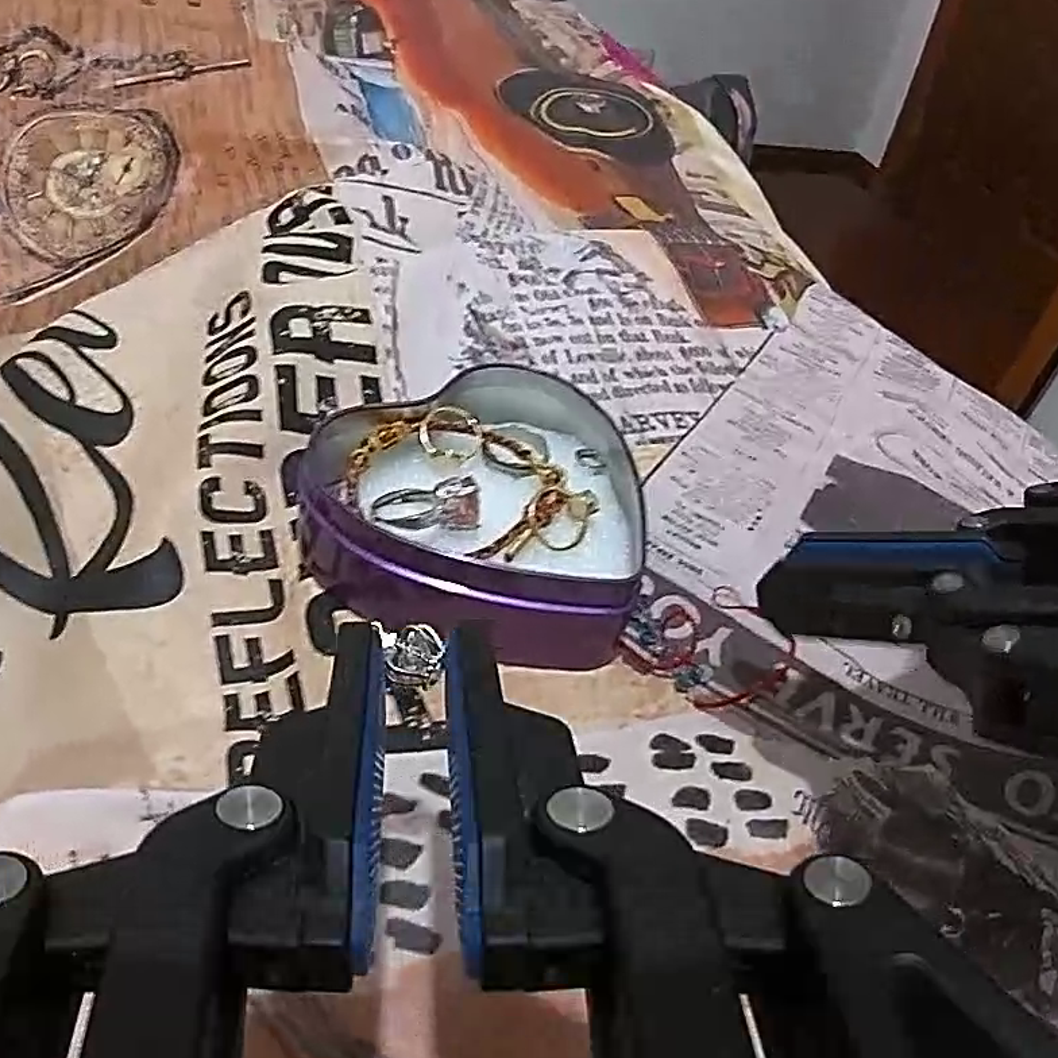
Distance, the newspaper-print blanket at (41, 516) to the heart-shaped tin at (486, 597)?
6.1 in
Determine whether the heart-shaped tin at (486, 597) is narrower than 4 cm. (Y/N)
N
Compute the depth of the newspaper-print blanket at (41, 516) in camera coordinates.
10.2 in
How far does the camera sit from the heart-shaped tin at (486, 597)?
8.3 in
